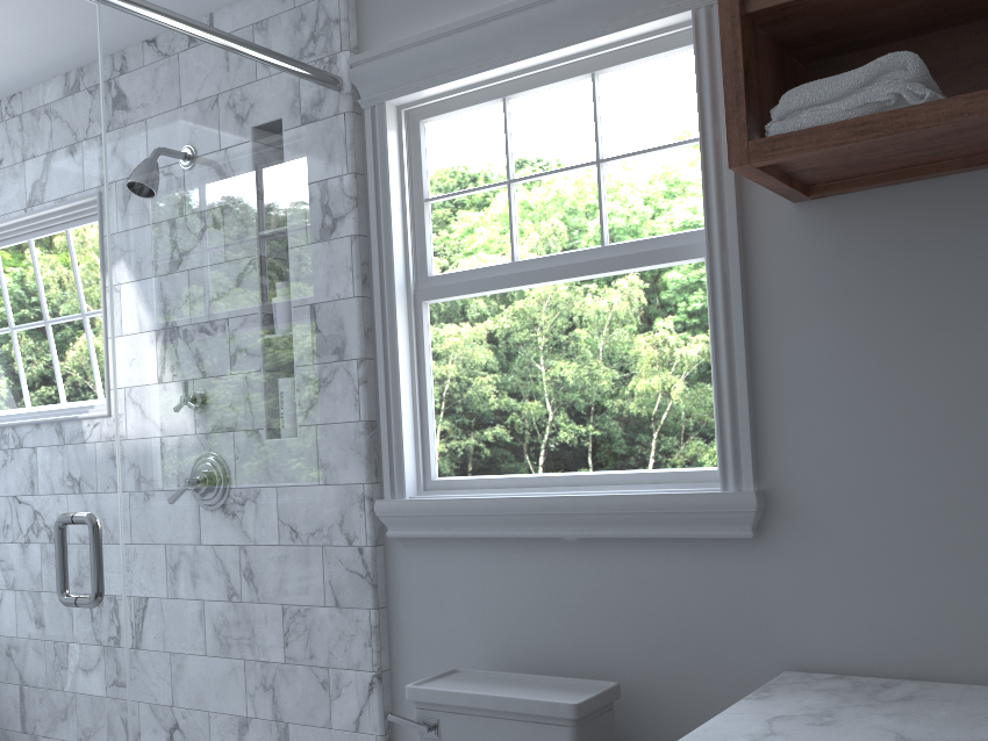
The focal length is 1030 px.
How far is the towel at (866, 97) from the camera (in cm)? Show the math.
Endpoints: (764, 127), (940, 89)
Actual size ~ 31.5 cm
Apparent size = sqrt((940 - 764)**2 + (127 - 89)**2) = 180 px
Distance = focal length * actual size / apparent size = 1030 * 31.5 / 180 = 180.2 cm
